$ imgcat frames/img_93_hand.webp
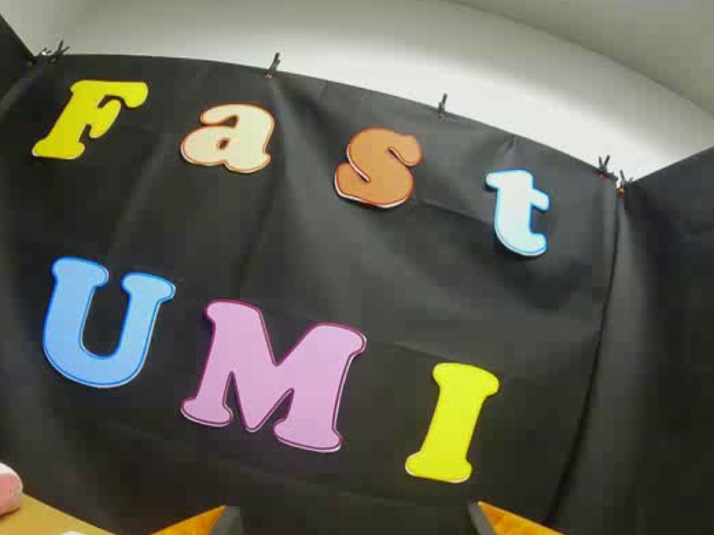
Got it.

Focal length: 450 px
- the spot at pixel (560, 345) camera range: 109.5 cm
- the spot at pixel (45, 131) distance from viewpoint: 112.8 cm
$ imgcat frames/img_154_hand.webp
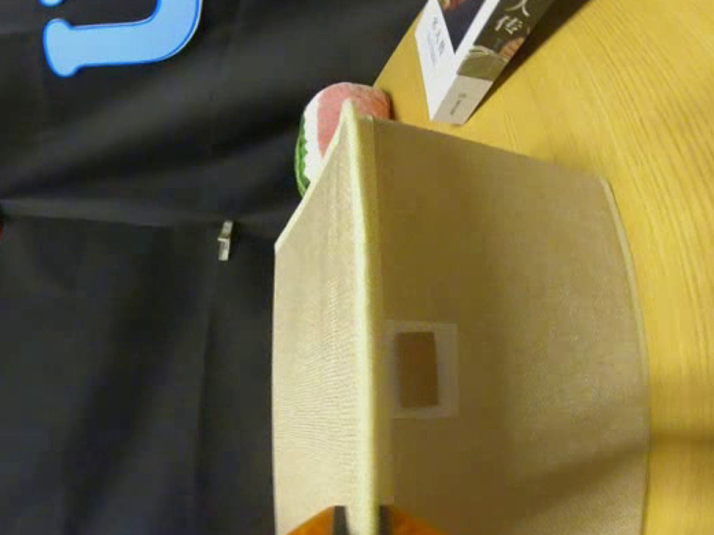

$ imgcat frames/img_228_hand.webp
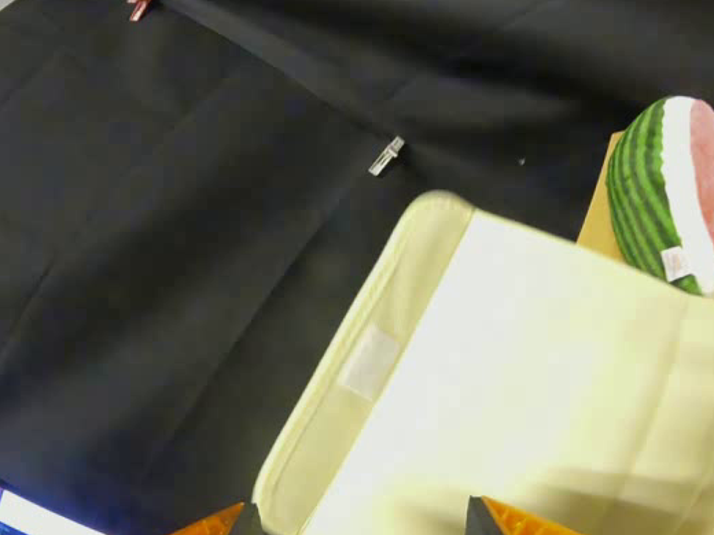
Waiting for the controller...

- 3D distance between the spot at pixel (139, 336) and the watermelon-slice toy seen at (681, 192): 92.9 cm
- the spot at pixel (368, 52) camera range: 87.9 cm
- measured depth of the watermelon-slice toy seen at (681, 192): 38.4 cm
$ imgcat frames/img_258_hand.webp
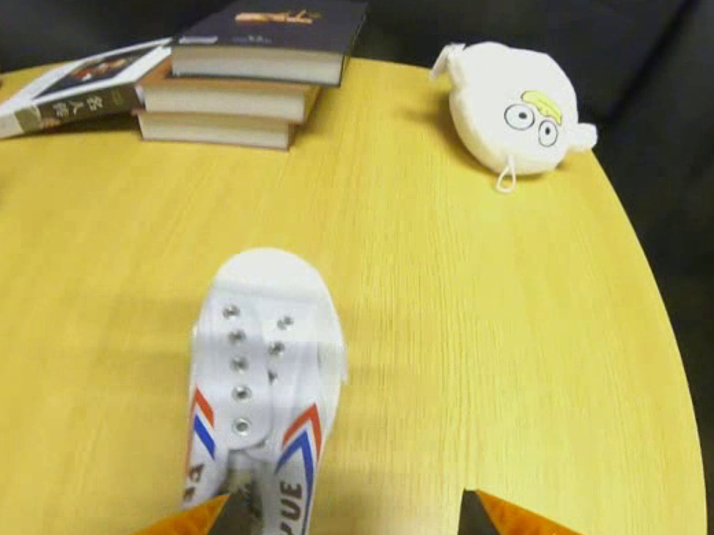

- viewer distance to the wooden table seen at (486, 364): 30.2 cm
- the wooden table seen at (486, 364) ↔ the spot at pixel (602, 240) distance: 22.7 cm
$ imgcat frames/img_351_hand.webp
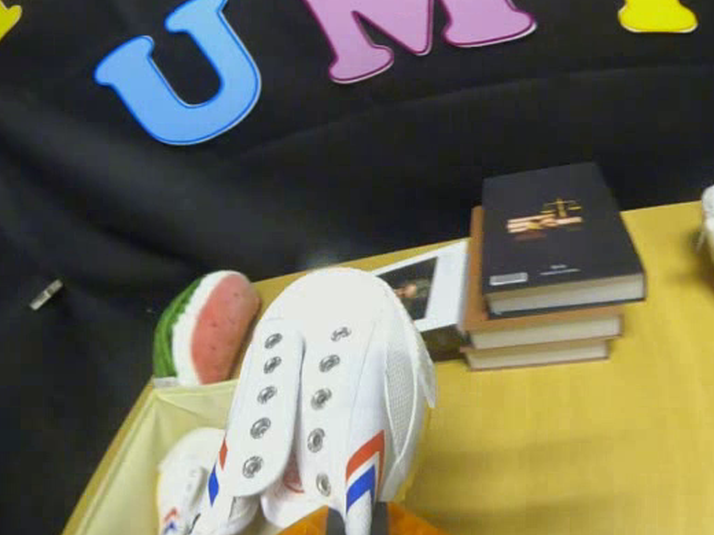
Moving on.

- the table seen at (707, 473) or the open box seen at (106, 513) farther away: The open box
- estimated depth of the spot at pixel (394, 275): 64.2 cm
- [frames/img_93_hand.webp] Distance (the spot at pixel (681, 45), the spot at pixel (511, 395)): 208.8 cm
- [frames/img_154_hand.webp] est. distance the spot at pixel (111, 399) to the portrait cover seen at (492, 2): 121.4 cm
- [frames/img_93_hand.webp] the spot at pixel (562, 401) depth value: 104.2 cm
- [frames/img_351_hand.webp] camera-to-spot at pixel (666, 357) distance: 40.2 cm
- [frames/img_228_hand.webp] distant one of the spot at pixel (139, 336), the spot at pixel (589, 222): The spot at pixel (139, 336)
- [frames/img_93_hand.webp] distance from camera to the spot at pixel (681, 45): 148.6 cm
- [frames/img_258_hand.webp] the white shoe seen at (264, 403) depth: 21.4 cm
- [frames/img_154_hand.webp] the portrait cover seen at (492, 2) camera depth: 27.7 cm
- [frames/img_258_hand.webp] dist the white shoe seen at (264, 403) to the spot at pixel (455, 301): 18.1 cm
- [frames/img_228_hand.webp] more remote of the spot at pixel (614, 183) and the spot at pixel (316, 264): The spot at pixel (316, 264)
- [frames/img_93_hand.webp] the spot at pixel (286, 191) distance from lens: 112.8 cm
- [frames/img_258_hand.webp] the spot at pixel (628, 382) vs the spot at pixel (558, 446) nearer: The spot at pixel (558, 446)
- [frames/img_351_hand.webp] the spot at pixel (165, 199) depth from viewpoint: 95.5 cm
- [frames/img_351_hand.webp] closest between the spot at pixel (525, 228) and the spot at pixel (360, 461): The spot at pixel (360, 461)
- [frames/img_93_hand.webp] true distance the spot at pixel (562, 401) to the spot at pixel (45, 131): 178.3 cm
